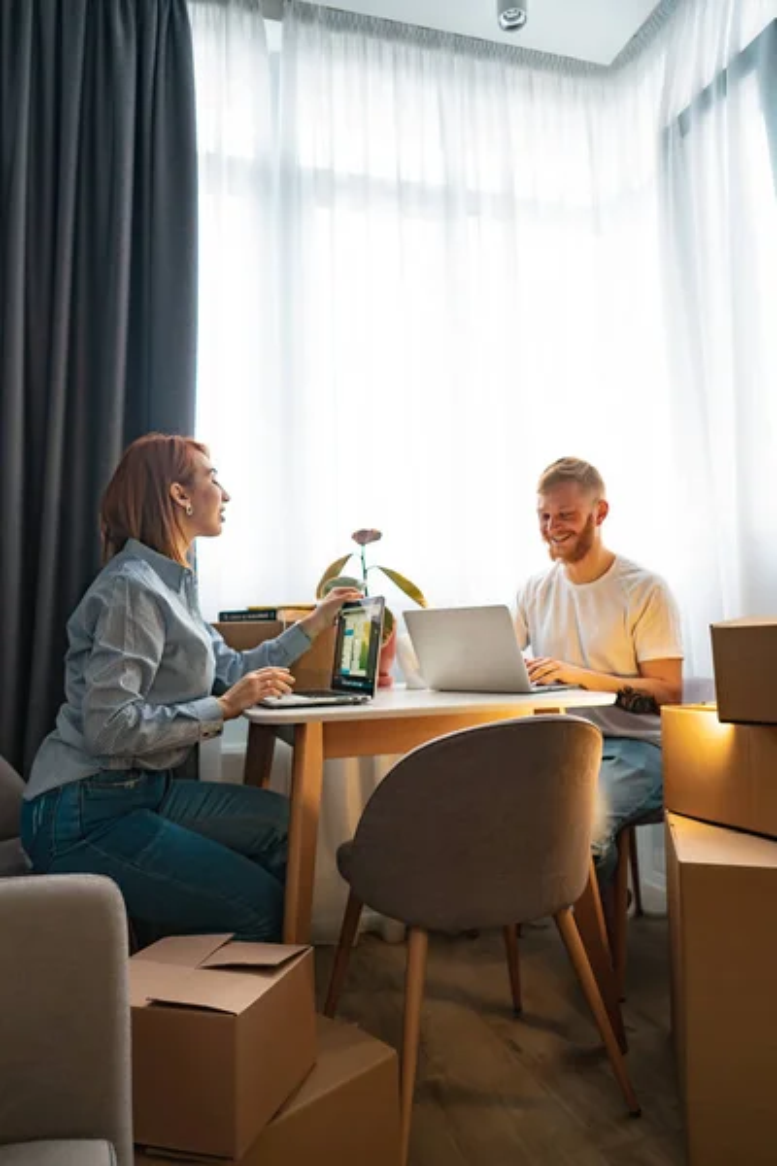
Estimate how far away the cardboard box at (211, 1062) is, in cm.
105.9
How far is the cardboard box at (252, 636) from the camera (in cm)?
204.1
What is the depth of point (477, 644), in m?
1.773
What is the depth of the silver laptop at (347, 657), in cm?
179.2
